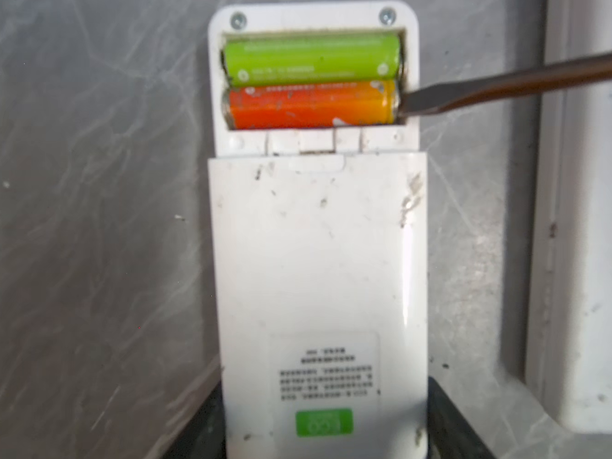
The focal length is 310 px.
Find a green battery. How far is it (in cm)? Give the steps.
Position in the image: (340, 58)
Edge pixels: (224, 63), (401, 55)
Size in the image = √((401 - 224)² + (63 - 55)²) = 177 px
True size ≈ 4.3 cm
Distance = focal length × true size / size in the image = 310 × 4.3 / 177 = 7.5 cm
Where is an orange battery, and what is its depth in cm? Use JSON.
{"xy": [350, 103], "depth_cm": 7.5}
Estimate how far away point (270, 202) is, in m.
0.075
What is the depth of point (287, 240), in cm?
7.5
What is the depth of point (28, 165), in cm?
9.2
